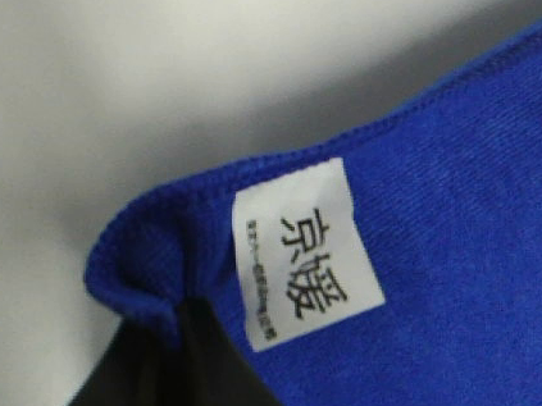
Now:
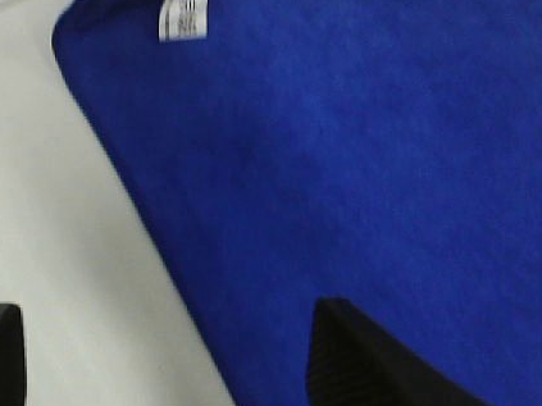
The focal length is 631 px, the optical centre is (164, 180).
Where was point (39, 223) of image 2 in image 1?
out of view
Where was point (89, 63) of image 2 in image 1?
out of view
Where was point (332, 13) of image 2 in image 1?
out of view
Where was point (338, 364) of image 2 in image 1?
on the gripper
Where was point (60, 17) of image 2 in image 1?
out of view
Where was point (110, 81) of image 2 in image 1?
out of view
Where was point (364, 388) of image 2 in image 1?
on the gripper
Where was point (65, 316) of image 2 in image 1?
out of view
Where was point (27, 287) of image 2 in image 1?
out of view
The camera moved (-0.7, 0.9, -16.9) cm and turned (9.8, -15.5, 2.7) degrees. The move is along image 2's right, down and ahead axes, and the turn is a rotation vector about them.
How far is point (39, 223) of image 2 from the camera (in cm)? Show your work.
Match in image 1: out of view, so can't triangulate
Depth ~ 32.6 cm
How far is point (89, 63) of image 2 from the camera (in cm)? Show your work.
Match in image 1: out of view, so can't triangulate
Depth ~ 33.6 cm
